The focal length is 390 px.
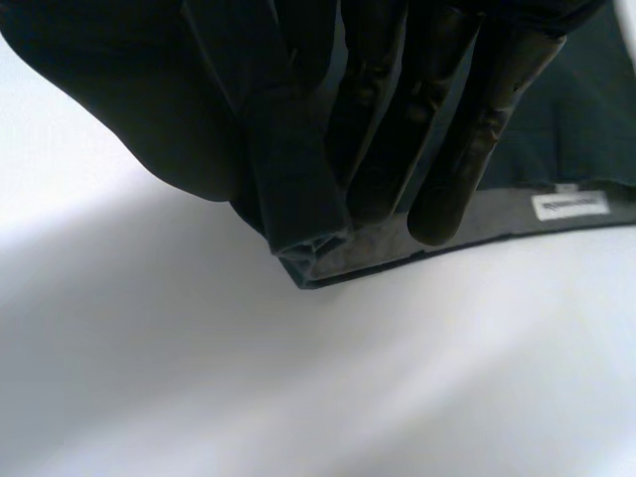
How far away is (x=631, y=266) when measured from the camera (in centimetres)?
27.9

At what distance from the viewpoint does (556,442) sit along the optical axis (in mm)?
238

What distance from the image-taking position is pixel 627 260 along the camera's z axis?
0.279 meters

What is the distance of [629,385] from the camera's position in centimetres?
25.3

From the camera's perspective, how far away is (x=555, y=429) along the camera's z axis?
0.239 metres

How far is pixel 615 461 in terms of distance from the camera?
0.241 meters
